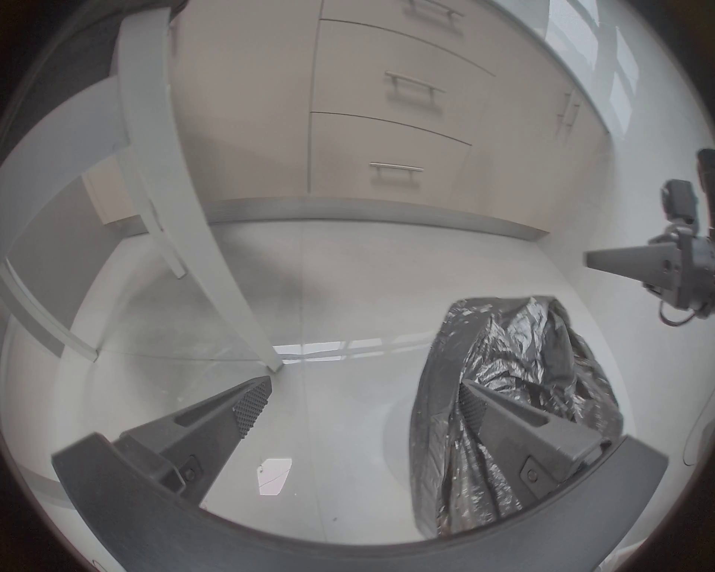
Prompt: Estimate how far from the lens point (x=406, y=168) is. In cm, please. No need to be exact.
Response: 47 cm

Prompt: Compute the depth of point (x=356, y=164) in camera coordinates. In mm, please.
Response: 462 mm

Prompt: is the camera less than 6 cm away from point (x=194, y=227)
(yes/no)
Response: No

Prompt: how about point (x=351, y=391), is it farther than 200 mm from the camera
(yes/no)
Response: Yes

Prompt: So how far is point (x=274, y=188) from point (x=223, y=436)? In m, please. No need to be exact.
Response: 0.56 m

